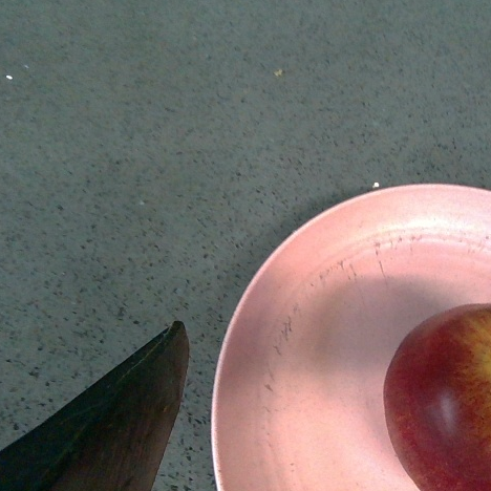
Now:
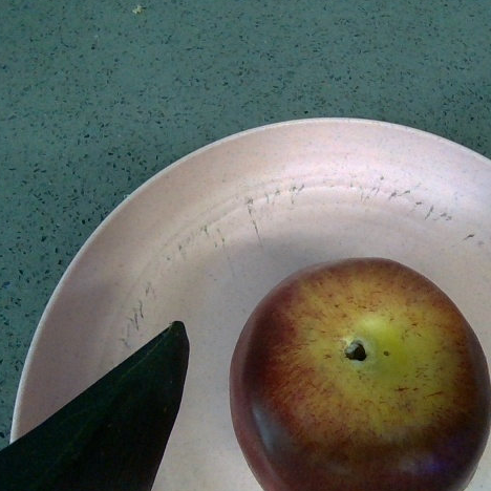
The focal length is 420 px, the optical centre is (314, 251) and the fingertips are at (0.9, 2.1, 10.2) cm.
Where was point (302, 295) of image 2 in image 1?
[473, 327]
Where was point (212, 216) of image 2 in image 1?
[347, 254]
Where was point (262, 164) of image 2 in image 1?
[392, 215]
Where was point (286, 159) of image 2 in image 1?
[411, 214]
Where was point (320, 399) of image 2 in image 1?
out of view
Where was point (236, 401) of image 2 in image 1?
[410, 402]
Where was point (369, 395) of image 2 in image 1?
out of view
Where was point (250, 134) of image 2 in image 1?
[388, 191]
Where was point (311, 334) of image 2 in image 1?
[484, 356]
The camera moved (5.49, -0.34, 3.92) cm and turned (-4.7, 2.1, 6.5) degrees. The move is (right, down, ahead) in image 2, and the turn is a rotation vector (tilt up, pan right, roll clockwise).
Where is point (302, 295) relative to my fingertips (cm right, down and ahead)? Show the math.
Match in image 1: (473, 327)
Lens distortion: small
Corrected for the turn = (473, 327) rotated by (4.7, -2.1, -6.5) degrees = (460, 274)
Shift in x = 460 − 302 = 158 px
Pixels from centre = 460 − 314 = 146 px
Depth = (focal length × move right − pixels from centre × move ahead) / shift = (420 × 5.49 − 146 × 3.92) / 158 = (2305.8 − 572.32) / 158 = 1733.48 / 158 = 11.0 cm
Right of the camera = (x − centre x) × depth / focal length = (302 − 314) × 11.0 / 420 = -0.3 cm
Down from the camera = (y − centre y) × depth / focal length = (295 − 251) × 11.0 / 420 = 1.2 cm
From the fingertips = (right, down, depth) − fingertips = (-0.3, 1.2, 11.0) − (0.9, 2.1, 10.2) = (-1.2, -0.9, 0.8) cm
Would closing now pinch that exact spot? maybe
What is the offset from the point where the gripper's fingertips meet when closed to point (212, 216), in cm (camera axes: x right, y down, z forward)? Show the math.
Match in image 1: (347, 254)
Lens distortion: small
Corrected for the turn = (347, 254) rotated by (4.7, -2.1, -6.5) degrees = (330, 217)
Shift in x = 330 − 212 = 118 px
Pixels from centre = 330 − 314 = 16 px
Depth = (focal length × move right − pixels from centre × move ahead) / shift = (420 × 5.49 − 16 × 3.92) / 118 = (2305.8 − 62.72) / 118 = 2243.08 / 118 = 19.0 cm
Right of the camera = (x − centre x) × depth / focal length = (212 − 314) × 19.0 / 420 = -4.6 cm
Down from the camera = (y − centre y) × depth / focal length = (216 − 251) × 19.0 / 420 = -1.6 cm
From the fingertips = (right, down, depth) − fingertips = (-4.6, -1.6, 19.0) − (0.9, 2.1, 10.2) = (-5.5, -3.7, 8.8) cm
Would closing now pinch that exact spot? no
